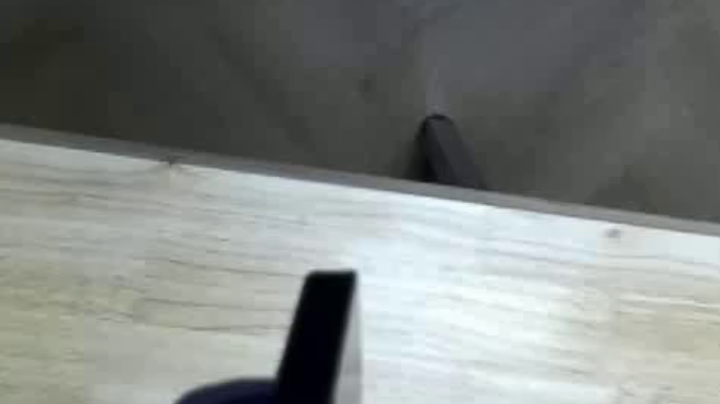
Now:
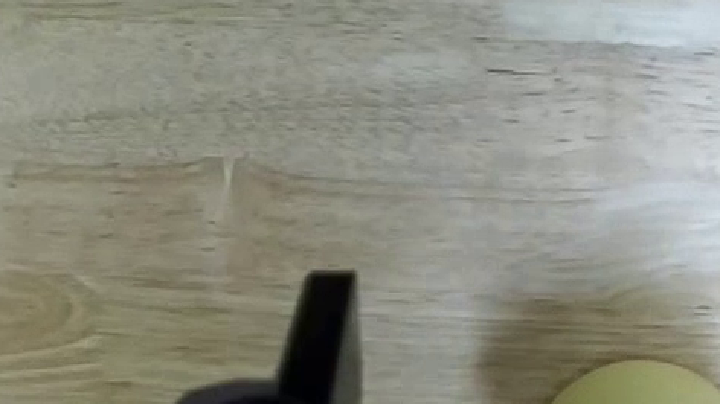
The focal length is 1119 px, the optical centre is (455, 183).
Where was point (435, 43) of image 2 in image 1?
out of view
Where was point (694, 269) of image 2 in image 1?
out of view
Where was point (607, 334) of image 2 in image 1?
out of view
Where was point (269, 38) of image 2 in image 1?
out of view
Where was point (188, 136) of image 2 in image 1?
out of view
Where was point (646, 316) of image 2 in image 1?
out of view
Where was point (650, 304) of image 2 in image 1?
out of view
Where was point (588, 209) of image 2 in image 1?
out of view
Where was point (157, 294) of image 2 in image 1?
out of view
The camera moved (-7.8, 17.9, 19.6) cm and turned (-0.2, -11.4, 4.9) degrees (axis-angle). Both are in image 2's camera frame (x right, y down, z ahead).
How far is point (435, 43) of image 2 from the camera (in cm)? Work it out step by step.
Match in image 1: out of view, so can't triangulate
Depth by eye ≈ 41.2 cm
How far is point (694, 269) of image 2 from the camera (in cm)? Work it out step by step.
Match in image 1: out of view, so can't triangulate
Depth by eye ≈ 43.2 cm
